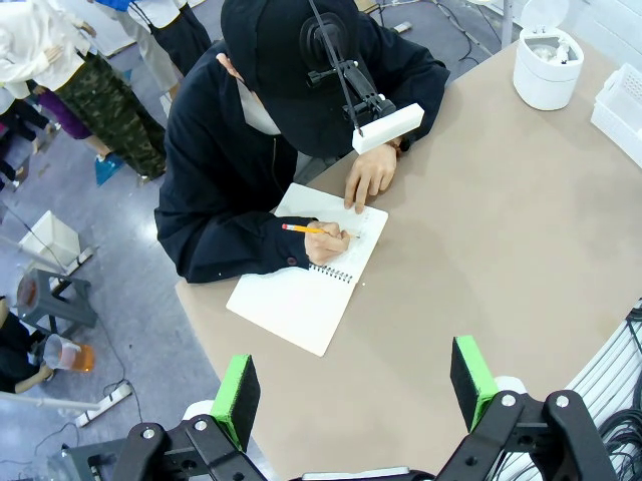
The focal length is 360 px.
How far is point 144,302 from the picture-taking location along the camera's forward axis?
5.816 ft

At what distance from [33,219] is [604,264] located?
11.388 feet

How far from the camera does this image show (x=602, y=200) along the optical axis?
543 mm

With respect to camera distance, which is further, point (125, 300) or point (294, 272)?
point (125, 300)

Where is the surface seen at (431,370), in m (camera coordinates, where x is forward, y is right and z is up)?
(0.534, 0.177, -0.199)

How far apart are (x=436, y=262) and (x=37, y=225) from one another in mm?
2355

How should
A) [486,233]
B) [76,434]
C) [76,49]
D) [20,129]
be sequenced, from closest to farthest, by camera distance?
1. [486,233]
2. [76,49]
3. [76,434]
4. [20,129]

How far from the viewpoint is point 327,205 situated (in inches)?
26.93

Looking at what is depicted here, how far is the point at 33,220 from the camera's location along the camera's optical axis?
2368 mm

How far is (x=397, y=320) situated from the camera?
1.894 feet

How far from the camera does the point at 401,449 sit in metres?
0.50

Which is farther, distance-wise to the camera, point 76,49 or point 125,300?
point 125,300

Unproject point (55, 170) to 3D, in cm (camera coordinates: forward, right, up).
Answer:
(251.3, -229.1, 64.1)

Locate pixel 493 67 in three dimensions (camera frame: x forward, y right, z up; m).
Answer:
(0.712, 0.405, 0.415)

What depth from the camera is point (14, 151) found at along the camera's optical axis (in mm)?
3011

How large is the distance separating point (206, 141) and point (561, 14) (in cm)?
74.9

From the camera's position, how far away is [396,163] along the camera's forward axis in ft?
2.24

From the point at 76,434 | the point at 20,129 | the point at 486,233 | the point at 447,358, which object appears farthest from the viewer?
the point at 20,129

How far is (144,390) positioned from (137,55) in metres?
2.95

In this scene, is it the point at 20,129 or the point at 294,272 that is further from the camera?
the point at 20,129

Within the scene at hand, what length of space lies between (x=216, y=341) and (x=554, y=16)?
93.4cm

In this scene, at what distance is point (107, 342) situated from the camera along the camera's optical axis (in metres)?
1.75

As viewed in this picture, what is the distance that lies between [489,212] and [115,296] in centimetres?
195.6
